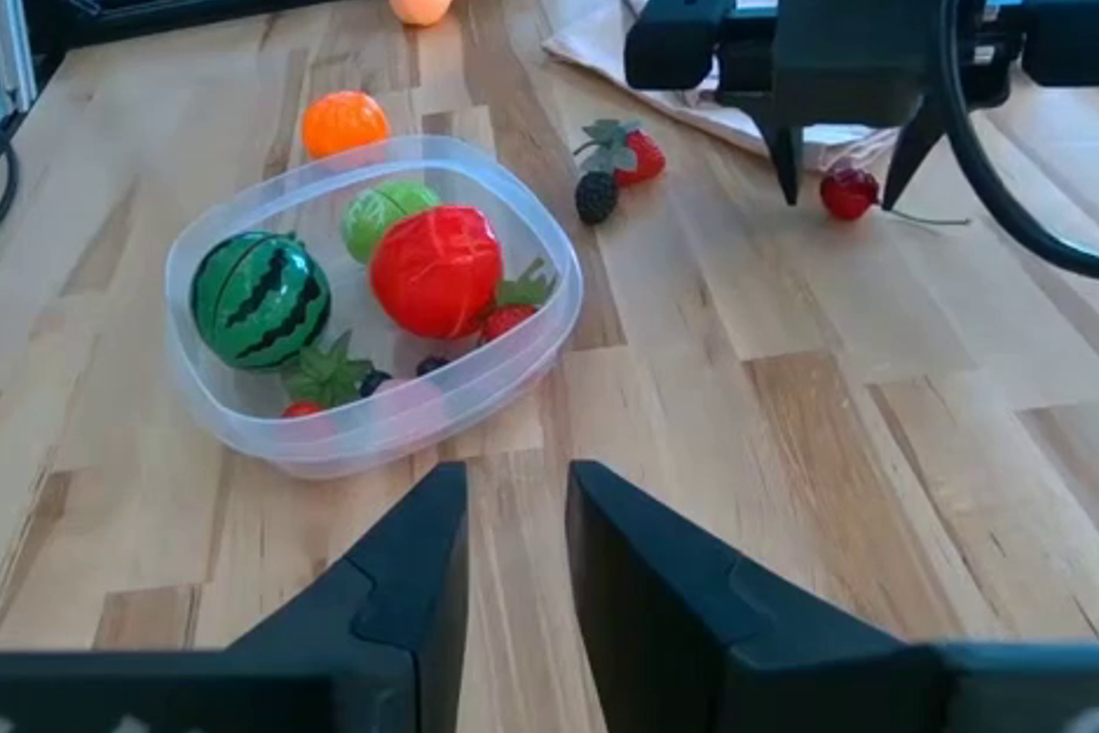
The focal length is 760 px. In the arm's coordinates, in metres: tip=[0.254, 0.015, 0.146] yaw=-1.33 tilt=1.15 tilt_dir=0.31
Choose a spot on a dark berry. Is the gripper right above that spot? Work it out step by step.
Dark berry: pixel (598, 186)
Where the gripper would land: below the image
Error right in the image ≈ 0.042 m
Error up in the image ≈ 0.273 m
Image right, in the arm's axes = (cos(yaw), sin(yaw)) = (cos(-1.33), sin(-1.33)) = (0.238, -0.971)
Image up, in the arm's axes = (-sin(yaw), cos(yaw)) = (0.971, 0.238)
Move = error right × image right + error up × image up = 0.042 × (0.238, -0.971) + 0.273 × (0.971, 0.238) = (0.275, 0.024) m
Goal = tip + move = (0.254, 0.015) + (0.275, 0.024) = (0.529, 0.039) m
Length of the move = √(0.275² + 0.024²) = 0.276 m
Lined up (within 0.02 m)? 0.276 ≥ 0.02, so no
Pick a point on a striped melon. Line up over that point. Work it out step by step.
Striped melon: pixel (261, 291)
Where the gripper would land: below the image
Error right in the image ≈ -0.104 m
Error up in the image ≈ 0.172 m
Image right, in the arm's axes = (cos(yaw), sin(yaw)) = (cos(-1.33), sin(-1.33)) = (0.238, -0.971)
Image up, in the arm's axes = (-sin(yaw), cos(yaw)) = (0.971, 0.238)
Move = error right × image right + error up × image up = -0.104 × (0.238, -0.971) + 0.172 × (0.971, 0.238) = (0.142, 0.142) m
Goal = tip + move = (0.254, 0.015) + (0.142, 0.142) = (0.396, 0.157) m
Length of the move = √(0.142² + 0.142²) = 0.201 m
Lined up before the move (within 0.02 m)? 0.201 ≥ 0.02, so no
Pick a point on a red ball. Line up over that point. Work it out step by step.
Red ball: pixel (437, 256)
Where the gripper would land: below the image
Error right in the image ≈ -0.034 m
Error up in the image ≈ 0.182 m
Image right, in the arm's axes = (cos(yaw), sin(yaw)) = (cos(-1.33), sin(-1.33)) = (0.238, -0.971)
Image up, in the arm's axes = (-sin(yaw), cos(yaw)) = (0.971, 0.238)
Move = error right × image right + error up × image up = -0.034 × (0.238, -0.971) + 0.182 × (0.971, 0.238) = (0.169, 0.076) m
Goal = tip + move = (0.254, 0.015) + (0.169, 0.076) = (0.423, 0.091) m
Length of the move = √(0.169² + 0.076²) = 0.185 m
Lined up before the move (within 0.02 m)? 0.185 ≥ 0.02, so no
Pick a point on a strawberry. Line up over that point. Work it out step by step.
Strawberry: pixel (631, 153)
Where the gripper would land: below the image
Error right in the image ≈ 0.061 m
Error up in the image ≈ 0.292 m
Image right, in the arm's axes = (cos(yaw), sin(yaw)) = (cos(-1.33), sin(-1.33)) = (0.238, -0.971)
Image up, in the arm's axes = (-sin(yaw), cos(yaw)) = (0.971, 0.238)
Move = error right × image right + error up × image up = 0.061 × (0.238, -0.971) + 0.292 × (0.971, 0.238) = (0.298, 0.010) m
Goal = tip + move = (0.254, 0.015) + (0.298, 0.010) = (0.552, 0.025) m
Length of the move = √(0.298² + 0.010²) = 0.298 m
Lined up before the move (within 0.02 m)? 0.298 ≥ 0.02, so no
